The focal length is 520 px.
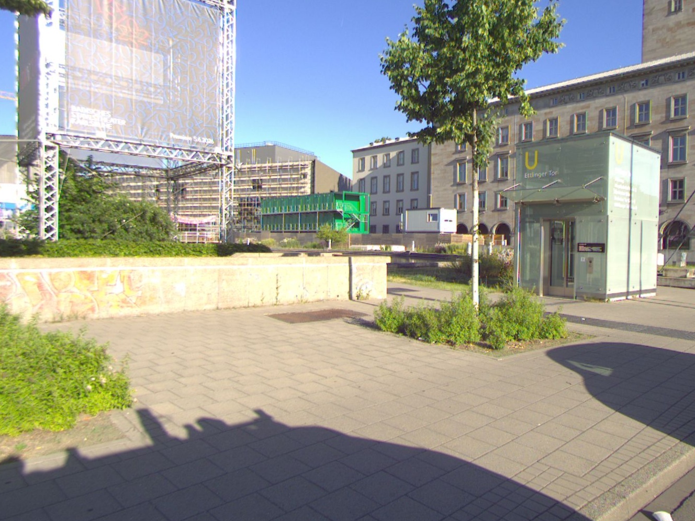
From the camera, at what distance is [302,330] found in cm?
759

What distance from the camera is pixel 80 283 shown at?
8272mm

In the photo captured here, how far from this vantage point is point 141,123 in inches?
595

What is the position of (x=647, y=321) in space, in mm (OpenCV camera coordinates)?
(5534, 1091, 9264)

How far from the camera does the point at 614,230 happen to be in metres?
12.9

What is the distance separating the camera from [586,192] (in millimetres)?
13021

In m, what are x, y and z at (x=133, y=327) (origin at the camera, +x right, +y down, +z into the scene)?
(-2.99, 0.91, 7.56)

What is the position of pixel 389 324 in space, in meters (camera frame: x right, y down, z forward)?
(0.65, 0.94, 7.93)

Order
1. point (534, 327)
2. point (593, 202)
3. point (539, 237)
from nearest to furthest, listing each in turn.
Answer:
point (534, 327), point (593, 202), point (539, 237)

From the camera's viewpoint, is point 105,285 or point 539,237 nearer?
point 105,285

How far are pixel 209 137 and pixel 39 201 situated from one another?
16.0 ft

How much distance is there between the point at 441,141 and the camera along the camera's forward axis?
8512 mm

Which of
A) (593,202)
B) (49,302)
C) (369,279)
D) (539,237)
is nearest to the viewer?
(49,302)

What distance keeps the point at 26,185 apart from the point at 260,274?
39.2 ft

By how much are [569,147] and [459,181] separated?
200 feet

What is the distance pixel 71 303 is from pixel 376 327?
4.65 meters

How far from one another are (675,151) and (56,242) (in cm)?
5665

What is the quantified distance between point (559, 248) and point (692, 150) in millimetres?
46096

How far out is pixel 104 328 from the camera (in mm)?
7540

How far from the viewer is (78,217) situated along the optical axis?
588 inches

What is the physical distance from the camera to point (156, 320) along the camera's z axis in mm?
8260

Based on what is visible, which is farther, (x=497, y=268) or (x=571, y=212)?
(x=497, y=268)

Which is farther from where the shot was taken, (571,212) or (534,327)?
(571,212)
